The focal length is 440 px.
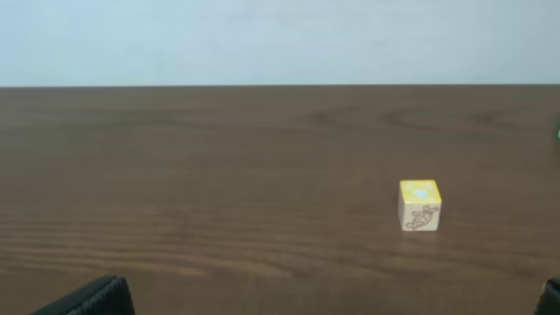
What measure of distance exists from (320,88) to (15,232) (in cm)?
38.3

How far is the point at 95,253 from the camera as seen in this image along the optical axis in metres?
0.368

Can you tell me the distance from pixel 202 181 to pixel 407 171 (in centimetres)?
19.9

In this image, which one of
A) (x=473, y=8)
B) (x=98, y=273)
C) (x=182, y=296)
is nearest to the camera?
(x=182, y=296)

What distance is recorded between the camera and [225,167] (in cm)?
45.7

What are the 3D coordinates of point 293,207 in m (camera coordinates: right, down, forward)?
(0.013, 0.044, 0.393)

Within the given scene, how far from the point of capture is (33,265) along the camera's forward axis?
14.30 inches

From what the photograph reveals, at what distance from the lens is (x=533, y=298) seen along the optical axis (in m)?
0.284

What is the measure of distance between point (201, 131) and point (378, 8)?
0.917 ft

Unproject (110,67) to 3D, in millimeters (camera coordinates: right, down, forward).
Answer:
(-244, -132, 668)

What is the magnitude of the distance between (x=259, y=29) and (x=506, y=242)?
42.0 cm

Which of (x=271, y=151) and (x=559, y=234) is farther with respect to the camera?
(x=271, y=151)

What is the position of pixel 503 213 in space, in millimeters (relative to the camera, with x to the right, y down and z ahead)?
(190, 48, 357)

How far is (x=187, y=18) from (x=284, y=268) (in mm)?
411

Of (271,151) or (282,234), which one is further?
(271,151)

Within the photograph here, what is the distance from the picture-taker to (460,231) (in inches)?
13.57

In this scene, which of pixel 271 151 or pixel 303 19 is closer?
pixel 271 151

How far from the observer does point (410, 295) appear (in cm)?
29.9

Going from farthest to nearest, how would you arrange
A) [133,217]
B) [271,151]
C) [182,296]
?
[271,151] → [133,217] → [182,296]

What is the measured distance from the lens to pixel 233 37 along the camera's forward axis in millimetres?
617

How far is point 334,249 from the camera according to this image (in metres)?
0.344

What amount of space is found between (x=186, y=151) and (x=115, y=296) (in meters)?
0.403

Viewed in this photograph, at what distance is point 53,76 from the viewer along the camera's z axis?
69.1cm
